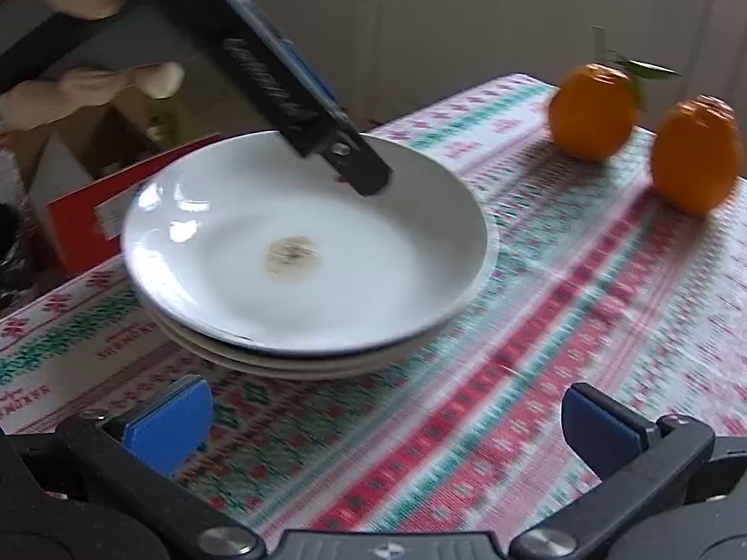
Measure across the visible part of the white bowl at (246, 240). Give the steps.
Real size ≈ 17.5 cm
Edges: (122, 236), (496, 254)
Size in pixels = √((496 − 122)² + (254 − 236)²) = 374 px
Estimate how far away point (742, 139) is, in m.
0.867
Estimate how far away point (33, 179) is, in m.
0.887
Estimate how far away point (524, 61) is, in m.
1.089
